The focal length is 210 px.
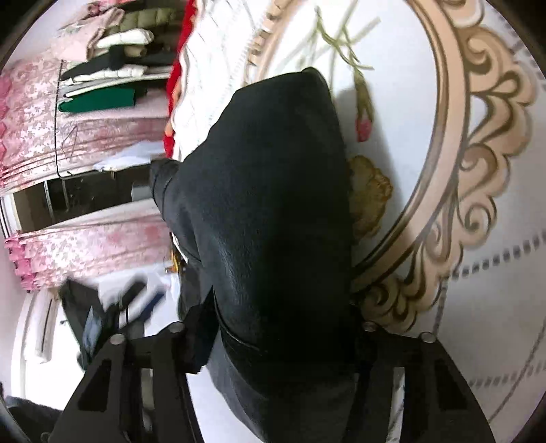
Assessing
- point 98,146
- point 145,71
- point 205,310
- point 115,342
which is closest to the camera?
point 115,342

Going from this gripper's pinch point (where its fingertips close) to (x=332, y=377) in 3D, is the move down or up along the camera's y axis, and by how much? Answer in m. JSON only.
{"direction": "down", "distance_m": 0.029}

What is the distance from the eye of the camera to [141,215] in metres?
1.634

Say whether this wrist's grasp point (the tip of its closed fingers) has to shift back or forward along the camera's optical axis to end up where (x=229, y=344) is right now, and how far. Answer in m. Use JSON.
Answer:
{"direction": "back", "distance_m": 0.046}

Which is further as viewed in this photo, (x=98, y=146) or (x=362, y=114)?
(x=98, y=146)

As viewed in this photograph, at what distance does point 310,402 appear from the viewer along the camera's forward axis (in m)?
0.073

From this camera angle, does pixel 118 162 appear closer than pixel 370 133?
No

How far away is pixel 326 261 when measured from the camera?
3.20 inches

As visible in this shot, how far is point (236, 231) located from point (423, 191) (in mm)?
75

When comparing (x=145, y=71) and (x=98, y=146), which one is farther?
(x=98, y=146)

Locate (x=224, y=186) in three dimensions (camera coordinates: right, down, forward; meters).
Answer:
(-0.018, -0.019, 0.082)

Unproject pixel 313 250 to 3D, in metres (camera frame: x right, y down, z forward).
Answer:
(0.017, 0.007, 0.080)

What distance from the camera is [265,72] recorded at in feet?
0.405

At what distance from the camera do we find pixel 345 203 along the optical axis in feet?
0.285

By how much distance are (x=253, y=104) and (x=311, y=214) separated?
2.17 inches

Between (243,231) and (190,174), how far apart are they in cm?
4.2

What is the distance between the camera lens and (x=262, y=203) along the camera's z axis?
0.078m

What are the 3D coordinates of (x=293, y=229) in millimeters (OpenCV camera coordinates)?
(9, -1, 78)

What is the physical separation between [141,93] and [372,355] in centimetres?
155.0

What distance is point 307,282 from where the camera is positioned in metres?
0.079

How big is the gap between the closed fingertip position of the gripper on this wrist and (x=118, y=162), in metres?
1.879

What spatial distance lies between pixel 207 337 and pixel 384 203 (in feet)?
0.334

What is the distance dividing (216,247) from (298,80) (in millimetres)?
86

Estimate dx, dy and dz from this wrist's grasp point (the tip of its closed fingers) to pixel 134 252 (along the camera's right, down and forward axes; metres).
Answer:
(-1.298, 0.160, 1.600)

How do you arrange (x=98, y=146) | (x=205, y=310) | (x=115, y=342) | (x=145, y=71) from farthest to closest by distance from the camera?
(x=98, y=146), (x=145, y=71), (x=205, y=310), (x=115, y=342)

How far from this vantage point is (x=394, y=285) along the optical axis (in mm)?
84

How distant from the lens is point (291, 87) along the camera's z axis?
0.079 m
